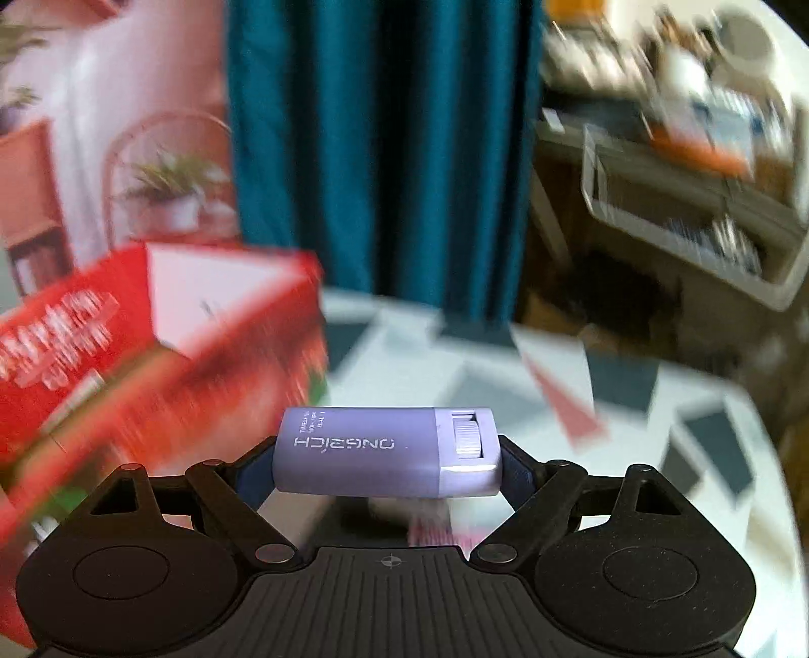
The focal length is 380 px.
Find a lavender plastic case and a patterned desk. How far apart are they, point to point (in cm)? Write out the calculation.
Lavender plastic case: at (386, 451), depth ≈ 12.1 cm
Patterned desk: at (657, 405), depth ≈ 33.2 cm
Gap across the image ≈ 29.4 cm
Depth gap = 33.2 - 12.1 = 21.1 cm
Distance = √(gap across the image² + depth gap²) = √(29.4² + 21.1²) = 36.2 cm
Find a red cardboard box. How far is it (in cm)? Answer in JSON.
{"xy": [151, 354], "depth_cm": 37.2}
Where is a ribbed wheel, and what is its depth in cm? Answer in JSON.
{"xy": [468, 435], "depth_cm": 12.4}
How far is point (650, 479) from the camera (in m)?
0.072
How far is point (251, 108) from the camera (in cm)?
40.4
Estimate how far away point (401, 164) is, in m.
0.446
